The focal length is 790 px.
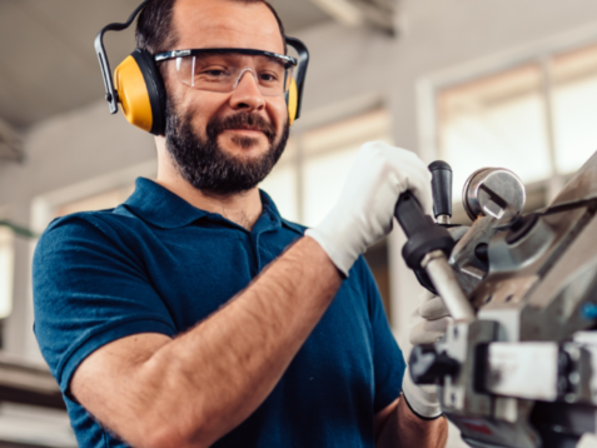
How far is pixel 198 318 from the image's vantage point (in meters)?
1.10

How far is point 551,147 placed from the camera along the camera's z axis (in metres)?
4.34

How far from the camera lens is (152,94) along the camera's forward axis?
1.34 meters

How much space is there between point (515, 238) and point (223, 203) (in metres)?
0.65

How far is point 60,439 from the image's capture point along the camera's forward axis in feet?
10.5

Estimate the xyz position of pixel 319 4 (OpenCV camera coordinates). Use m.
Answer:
(0.14, -1.41, 5.10)

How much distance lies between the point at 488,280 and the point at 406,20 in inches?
179

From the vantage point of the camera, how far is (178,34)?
1346 millimetres

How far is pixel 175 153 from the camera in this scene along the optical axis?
133 cm

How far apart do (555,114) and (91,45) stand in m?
3.37

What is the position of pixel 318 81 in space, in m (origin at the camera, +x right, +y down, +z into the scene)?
(0.14, -0.99, 5.49)

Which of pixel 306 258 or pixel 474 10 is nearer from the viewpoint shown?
pixel 306 258

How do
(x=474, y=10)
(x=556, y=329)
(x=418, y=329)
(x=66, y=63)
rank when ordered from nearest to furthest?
1. (x=556, y=329)
2. (x=418, y=329)
3. (x=474, y=10)
4. (x=66, y=63)

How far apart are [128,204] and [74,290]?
0.28 meters

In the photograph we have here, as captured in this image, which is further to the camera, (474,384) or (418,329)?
(418,329)

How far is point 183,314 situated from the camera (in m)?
1.10

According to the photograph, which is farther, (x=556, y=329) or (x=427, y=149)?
(x=427, y=149)

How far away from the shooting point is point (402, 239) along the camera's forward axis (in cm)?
465

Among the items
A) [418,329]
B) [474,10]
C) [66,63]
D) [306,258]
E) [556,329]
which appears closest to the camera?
[556,329]

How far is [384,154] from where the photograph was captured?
98 cm

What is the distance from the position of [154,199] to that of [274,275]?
421 mm

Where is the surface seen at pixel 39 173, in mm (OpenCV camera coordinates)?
(-2252, -441, 7112)

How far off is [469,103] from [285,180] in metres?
1.47
